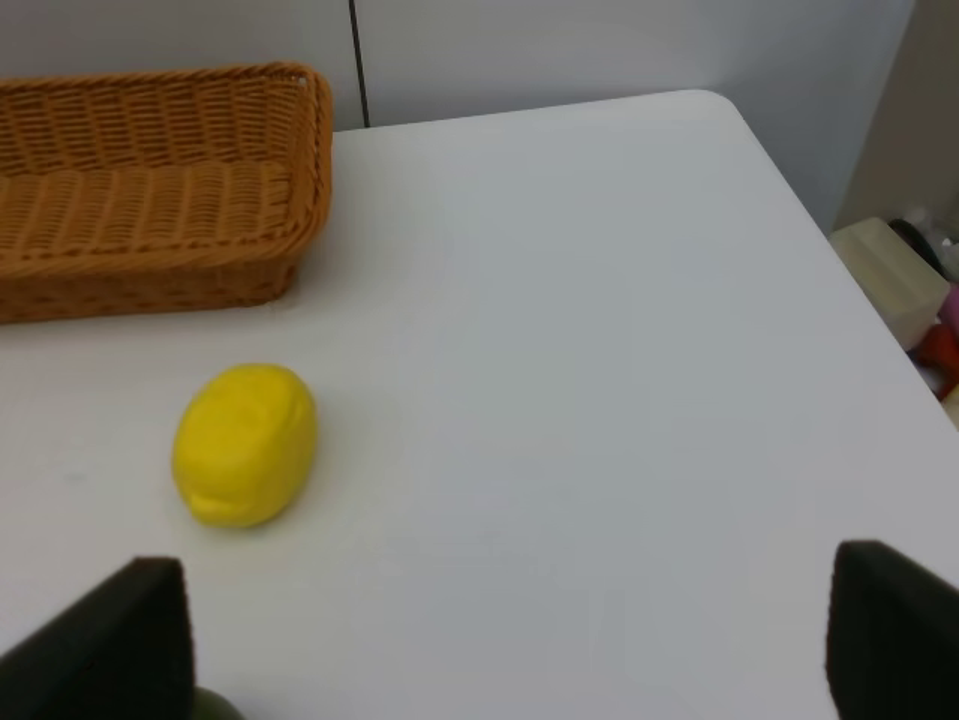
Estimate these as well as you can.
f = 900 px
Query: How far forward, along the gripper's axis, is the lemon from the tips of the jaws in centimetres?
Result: 26.0 centimetres
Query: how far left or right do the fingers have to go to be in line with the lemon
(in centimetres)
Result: Left: 10.7 centimetres
